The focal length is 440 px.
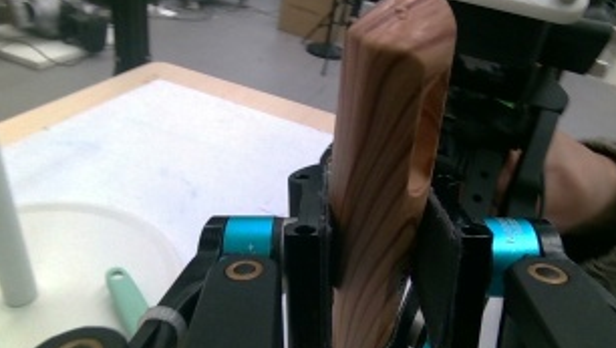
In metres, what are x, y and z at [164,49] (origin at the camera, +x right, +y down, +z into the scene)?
(-0.745, -0.648, 2.300)

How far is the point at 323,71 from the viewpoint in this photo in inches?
96.35

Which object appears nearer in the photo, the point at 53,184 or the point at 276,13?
the point at 53,184

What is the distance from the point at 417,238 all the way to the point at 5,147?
0.49 metres

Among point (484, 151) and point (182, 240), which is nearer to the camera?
point (484, 151)

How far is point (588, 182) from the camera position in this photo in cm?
21.0

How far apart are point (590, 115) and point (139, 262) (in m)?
2.86

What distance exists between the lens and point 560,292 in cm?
6.3

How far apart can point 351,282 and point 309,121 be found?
0.53 meters

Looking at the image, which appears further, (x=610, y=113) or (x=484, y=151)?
(x=610, y=113)

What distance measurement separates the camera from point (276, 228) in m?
0.09

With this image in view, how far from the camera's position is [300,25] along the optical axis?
2871mm

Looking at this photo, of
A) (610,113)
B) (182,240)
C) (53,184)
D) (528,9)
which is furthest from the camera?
(610,113)

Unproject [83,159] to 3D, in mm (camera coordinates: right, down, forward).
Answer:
(-226, -14, 448)

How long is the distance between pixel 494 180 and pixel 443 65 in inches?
3.76

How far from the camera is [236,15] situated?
307.3 centimetres

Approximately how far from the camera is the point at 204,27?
2722 mm

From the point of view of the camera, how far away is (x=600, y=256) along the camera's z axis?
235 millimetres

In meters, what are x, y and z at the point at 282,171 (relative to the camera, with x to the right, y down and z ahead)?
(-0.027, -0.002, 0.488)

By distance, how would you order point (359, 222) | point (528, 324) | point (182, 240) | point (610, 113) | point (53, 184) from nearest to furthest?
point (528, 324) → point (359, 222) → point (182, 240) → point (53, 184) → point (610, 113)

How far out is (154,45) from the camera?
7.637 ft

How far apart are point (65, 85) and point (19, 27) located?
0.47 meters

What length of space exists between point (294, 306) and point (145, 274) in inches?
10.84
